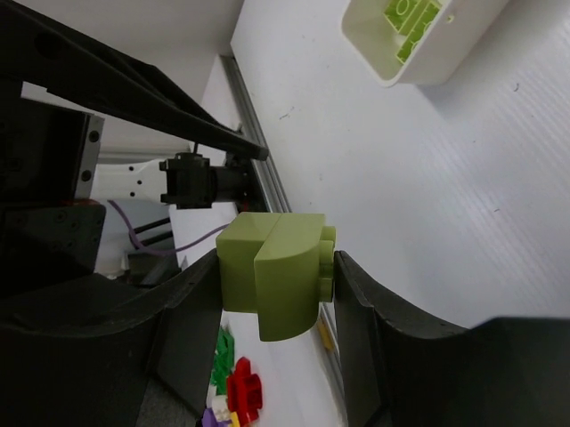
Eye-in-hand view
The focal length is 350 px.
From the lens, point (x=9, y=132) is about 13.3 cm away.
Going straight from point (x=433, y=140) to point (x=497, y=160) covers 5.9 cm.
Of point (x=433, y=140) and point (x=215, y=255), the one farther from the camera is point (x=433, y=140).
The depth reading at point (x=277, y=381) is 55.7 cm.
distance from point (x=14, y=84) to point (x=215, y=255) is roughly 9.7 cm
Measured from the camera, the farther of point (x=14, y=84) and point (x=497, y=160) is point (x=497, y=160).
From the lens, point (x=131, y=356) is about 6.0 cm away.
